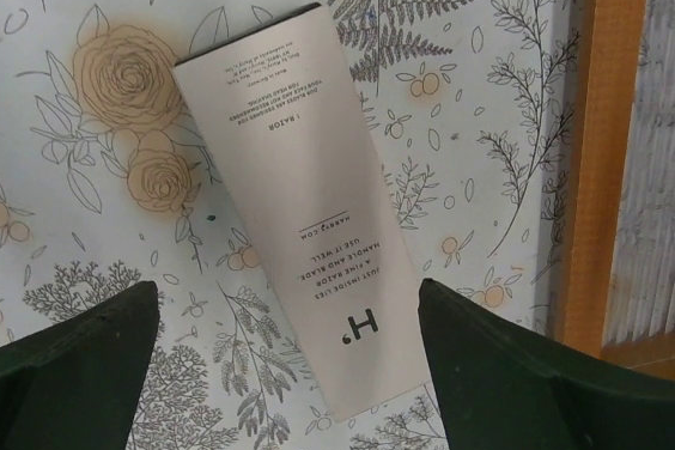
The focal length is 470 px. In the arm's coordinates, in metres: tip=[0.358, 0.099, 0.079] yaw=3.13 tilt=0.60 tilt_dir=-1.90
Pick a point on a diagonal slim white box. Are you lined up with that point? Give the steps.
Diagonal slim white box: at (272, 99)
Spot straight below the gripper: (271, 256)
Gap right in the picture ≈ 0.000 m
Gap up in the picture ≈ 0.058 m
Picture right, in the arm's axes = (cos(yaw), sin(yaw)) = (cos(3.13), sin(3.13)) = (-1.000, 0.012)
Picture up, in the arm's axes = (-sin(yaw), cos(yaw)) = (-0.012, -1.000)
Move = gap right × picture right + gap up × picture up = 0.000 × (-1.000, 0.012) + 0.058 × (-0.012, -1.000) = (-0.001, -0.058) m
Target = tip + move = (0.358, 0.099) + (-0.001, -0.058) = (0.357, 0.041) m
Distance to move = √((-0.001)² + (-0.058)²) = 0.058 m
Lined up (within 0.02 m)? 0.058 ≥ 0.02, so no
